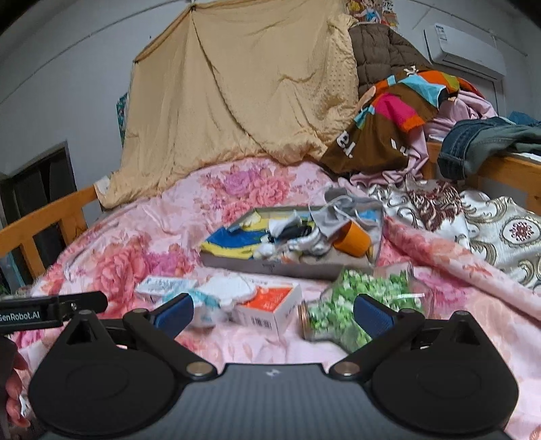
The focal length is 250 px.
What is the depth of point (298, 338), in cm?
28.3
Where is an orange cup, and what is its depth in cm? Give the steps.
Position in the image: (354, 240)
Endpoints: (339, 232), (369, 248)
Size in pixels = √((369 − 339)² + (248 − 232)²) = 34 px
Physical size ≈ 4.9 cm
Distance from the camera = focal length × physical size ÷ size in pixels = 250 × 4.9 ÷ 34 = 36.0 cm
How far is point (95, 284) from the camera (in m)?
0.338
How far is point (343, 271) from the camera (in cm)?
32.6
